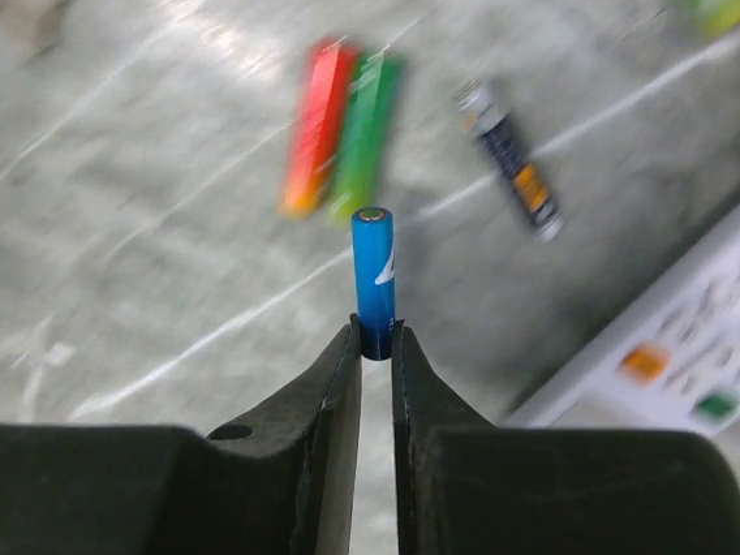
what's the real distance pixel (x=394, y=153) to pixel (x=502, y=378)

0.084 m

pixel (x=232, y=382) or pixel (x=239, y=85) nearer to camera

pixel (x=239, y=85)

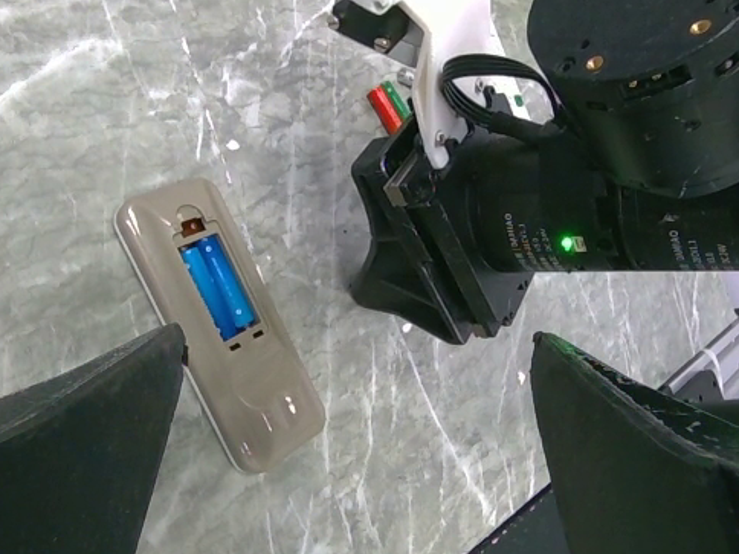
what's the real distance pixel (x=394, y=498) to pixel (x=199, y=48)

0.260 m

